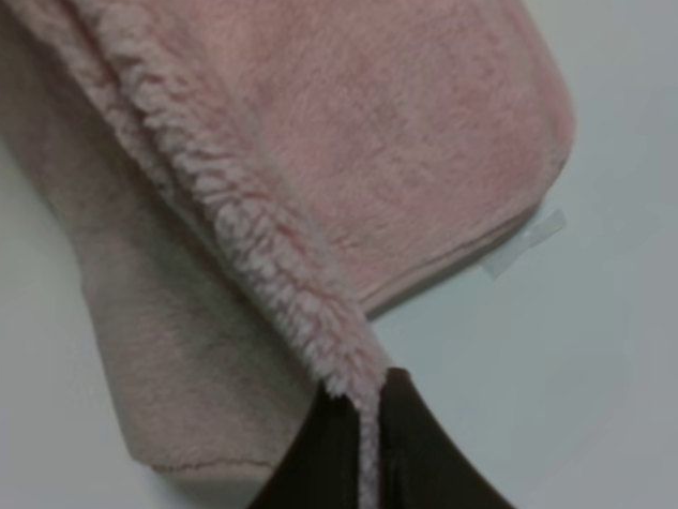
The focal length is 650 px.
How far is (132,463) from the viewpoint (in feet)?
0.796

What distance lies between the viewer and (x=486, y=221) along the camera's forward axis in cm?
24.3

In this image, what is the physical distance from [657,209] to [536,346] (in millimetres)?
82

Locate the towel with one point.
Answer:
(403,136)

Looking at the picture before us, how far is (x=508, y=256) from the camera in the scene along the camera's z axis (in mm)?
273

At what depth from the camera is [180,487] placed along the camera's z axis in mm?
246

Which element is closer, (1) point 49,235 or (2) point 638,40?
(1) point 49,235

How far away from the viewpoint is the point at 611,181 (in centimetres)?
28.4

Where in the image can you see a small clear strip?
(528, 239)

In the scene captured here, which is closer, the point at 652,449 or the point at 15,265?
the point at 15,265

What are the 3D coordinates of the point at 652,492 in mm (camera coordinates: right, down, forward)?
(137, 104, 286)

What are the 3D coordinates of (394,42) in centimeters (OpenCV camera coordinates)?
(2.0, -7.7, 23.7)

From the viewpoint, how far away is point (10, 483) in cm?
23.8

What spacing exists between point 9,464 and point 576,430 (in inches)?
8.81

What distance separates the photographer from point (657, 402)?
0.287m

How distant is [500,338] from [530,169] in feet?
0.236

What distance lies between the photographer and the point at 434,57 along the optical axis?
23.9cm
